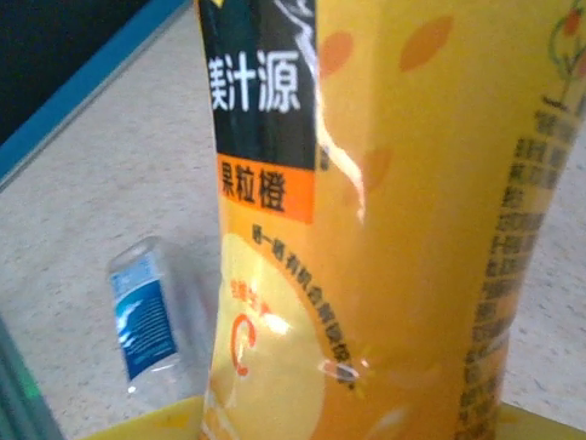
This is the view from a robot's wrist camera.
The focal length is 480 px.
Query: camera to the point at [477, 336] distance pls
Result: 52 mm
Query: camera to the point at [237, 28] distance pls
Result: 50 mm
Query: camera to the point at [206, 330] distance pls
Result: 369 mm
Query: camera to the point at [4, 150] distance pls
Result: 650 mm
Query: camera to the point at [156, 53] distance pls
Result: 594 mm
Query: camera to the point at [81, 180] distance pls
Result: 529 mm
